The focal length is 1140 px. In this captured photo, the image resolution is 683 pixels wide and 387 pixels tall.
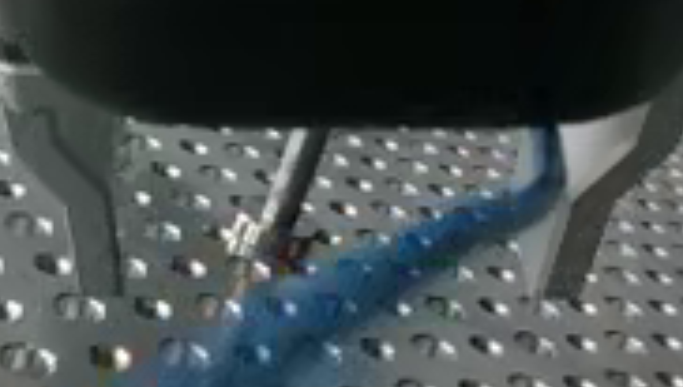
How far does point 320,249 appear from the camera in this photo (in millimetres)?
248

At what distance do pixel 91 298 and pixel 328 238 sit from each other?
0.074 meters

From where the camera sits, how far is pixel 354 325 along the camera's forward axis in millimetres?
222

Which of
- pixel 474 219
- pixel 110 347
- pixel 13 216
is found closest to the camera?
pixel 110 347

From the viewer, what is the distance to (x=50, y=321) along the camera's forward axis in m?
0.186

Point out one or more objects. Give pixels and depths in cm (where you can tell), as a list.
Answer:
- clip [287,193]: 23.9 cm
- blue cable [320,309]

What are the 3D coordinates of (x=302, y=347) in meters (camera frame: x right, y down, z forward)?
(-0.007, 0.028, 0.207)

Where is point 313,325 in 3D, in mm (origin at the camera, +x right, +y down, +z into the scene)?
(-5, 25, 216)

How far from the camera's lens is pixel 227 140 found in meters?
0.287

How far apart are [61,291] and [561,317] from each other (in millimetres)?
117

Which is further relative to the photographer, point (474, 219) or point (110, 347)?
point (474, 219)

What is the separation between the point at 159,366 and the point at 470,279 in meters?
0.099

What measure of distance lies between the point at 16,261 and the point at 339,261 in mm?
74

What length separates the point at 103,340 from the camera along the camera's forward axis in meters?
0.186

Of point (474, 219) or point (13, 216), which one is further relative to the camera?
point (474, 219)

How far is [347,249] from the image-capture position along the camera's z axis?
0.828 ft

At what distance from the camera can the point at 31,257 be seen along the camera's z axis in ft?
0.662

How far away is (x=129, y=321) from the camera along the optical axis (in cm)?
19.4
